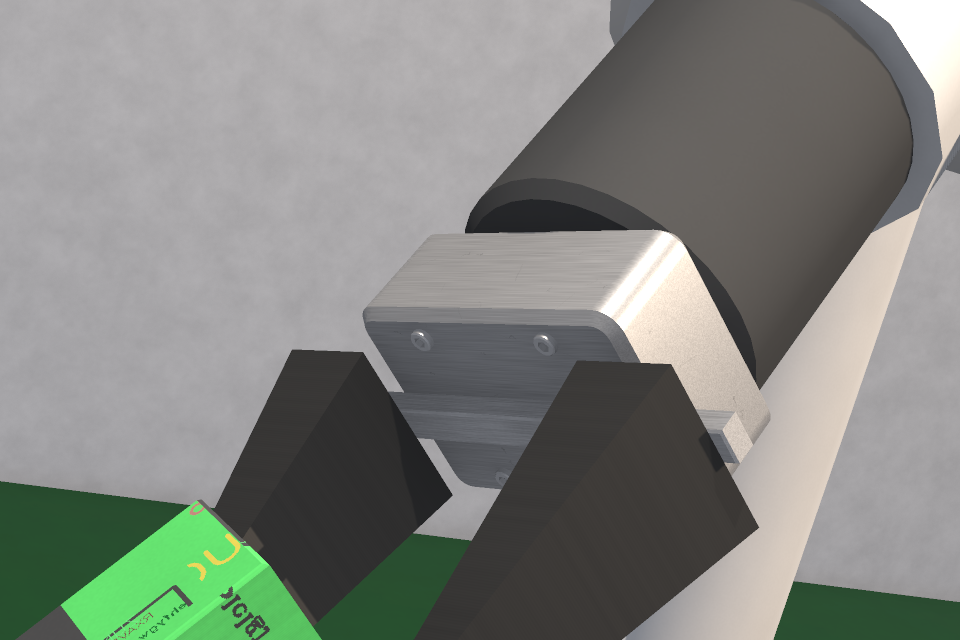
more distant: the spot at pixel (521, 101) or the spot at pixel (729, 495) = The spot at pixel (521, 101).
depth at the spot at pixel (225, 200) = 3.4 m.
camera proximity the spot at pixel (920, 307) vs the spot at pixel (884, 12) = The spot at pixel (884, 12).
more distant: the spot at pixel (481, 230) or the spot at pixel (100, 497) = The spot at pixel (100, 497).
